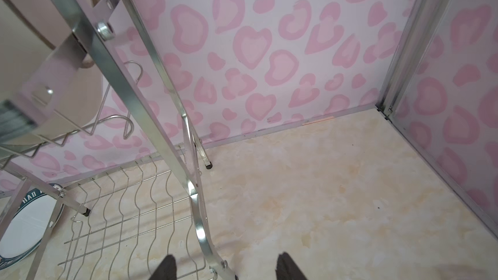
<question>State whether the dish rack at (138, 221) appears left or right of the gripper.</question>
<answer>Left.</answer>
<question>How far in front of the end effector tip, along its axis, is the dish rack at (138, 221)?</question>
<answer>9.9 in.</answer>
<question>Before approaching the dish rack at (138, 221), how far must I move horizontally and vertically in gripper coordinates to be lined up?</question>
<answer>7.2 in to the left, 8.7 in down.</answer>
